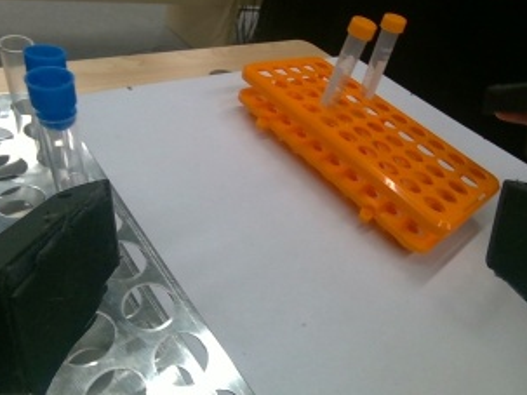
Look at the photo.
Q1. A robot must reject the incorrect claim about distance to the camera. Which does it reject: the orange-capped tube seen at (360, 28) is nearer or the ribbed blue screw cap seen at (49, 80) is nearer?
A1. the orange-capped tube is nearer

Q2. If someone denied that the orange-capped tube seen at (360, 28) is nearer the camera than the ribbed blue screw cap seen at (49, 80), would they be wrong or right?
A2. right

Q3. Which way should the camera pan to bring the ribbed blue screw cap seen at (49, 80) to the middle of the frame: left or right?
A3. left

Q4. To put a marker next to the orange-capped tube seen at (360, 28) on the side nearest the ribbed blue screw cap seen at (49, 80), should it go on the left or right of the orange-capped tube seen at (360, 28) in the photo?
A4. left

